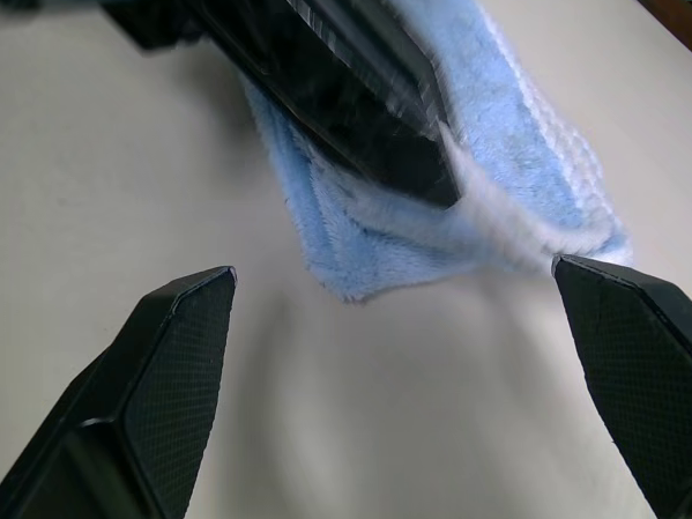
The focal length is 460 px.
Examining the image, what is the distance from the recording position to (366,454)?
12.6 centimetres

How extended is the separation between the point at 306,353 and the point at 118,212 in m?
0.075

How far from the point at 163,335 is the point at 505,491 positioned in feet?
0.354

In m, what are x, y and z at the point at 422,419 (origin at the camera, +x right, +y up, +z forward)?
(0.023, -0.047, 0.135)

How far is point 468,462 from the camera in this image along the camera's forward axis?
130 millimetres

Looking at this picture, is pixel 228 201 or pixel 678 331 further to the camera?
pixel 228 201

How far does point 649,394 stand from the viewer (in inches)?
2.74

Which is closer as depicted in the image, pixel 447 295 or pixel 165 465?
pixel 165 465

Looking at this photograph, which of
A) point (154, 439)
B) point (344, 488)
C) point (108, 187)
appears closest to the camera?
point (154, 439)

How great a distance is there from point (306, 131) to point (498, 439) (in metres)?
0.104

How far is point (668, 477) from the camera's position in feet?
0.217

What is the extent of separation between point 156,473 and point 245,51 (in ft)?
0.275

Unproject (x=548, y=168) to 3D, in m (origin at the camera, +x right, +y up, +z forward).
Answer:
(0.073, 0.033, 0.161)

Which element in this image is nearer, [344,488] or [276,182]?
[344,488]

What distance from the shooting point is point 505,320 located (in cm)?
15.8

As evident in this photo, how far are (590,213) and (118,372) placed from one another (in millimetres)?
151

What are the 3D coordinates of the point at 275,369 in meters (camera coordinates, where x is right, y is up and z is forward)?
(-0.020, -0.031, 0.131)

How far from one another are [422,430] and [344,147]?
0.275ft

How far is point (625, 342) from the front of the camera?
0.076 metres

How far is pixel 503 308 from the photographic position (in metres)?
0.161

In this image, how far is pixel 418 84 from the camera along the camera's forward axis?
9.5 centimetres

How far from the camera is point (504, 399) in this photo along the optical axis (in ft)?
0.467

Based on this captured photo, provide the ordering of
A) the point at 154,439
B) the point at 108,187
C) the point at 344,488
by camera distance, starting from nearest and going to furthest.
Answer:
the point at 154,439, the point at 344,488, the point at 108,187
